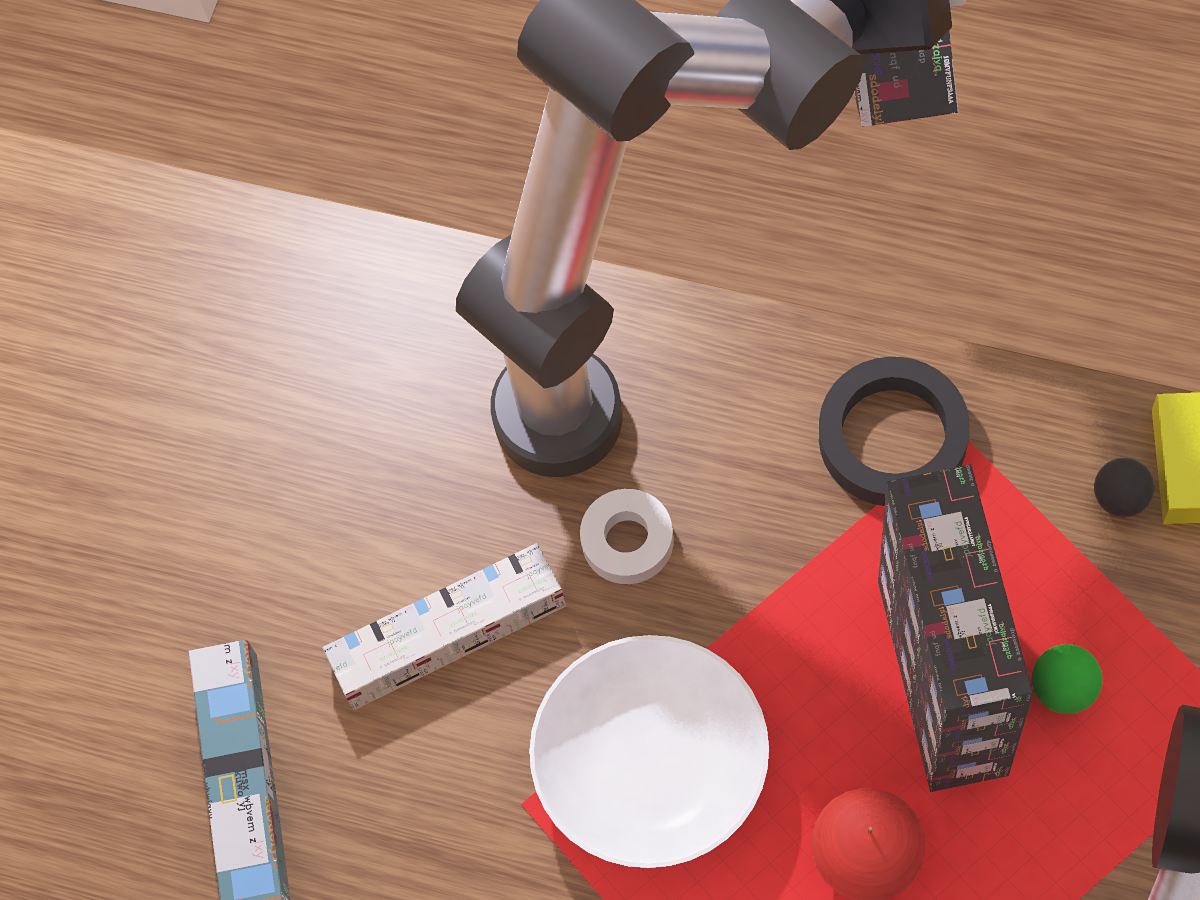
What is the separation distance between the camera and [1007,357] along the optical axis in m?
1.880

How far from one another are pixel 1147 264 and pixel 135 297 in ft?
3.802

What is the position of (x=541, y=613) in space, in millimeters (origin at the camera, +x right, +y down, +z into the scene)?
(-42, 117, 1819)

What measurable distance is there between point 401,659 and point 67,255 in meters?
0.446

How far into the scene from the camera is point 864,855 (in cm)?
167.6

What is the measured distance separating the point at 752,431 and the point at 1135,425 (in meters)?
0.280

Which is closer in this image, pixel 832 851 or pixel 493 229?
pixel 832 851

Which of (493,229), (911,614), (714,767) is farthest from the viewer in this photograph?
(493,229)

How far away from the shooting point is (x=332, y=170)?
9.029ft

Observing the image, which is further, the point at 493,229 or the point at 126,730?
the point at 493,229

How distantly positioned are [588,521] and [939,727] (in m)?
0.333

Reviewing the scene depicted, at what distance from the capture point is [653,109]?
5.045 feet

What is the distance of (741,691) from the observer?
5.772 feet

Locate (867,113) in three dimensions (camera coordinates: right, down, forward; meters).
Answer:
(0.191, -0.241, 1.810)

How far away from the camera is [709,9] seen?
2.795 meters

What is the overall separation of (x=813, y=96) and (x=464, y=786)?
1.829ft

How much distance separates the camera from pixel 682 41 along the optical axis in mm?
1507

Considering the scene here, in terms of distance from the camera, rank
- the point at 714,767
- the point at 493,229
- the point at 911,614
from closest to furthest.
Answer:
the point at 911,614 < the point at 714,767 < the point at 493,229

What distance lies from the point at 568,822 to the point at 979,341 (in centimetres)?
104.0

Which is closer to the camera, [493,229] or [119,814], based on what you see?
[119,814]

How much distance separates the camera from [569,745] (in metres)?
1.777

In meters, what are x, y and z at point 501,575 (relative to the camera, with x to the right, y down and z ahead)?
(-0.070, 0.089, 1.803)

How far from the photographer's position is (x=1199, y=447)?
1.810 m
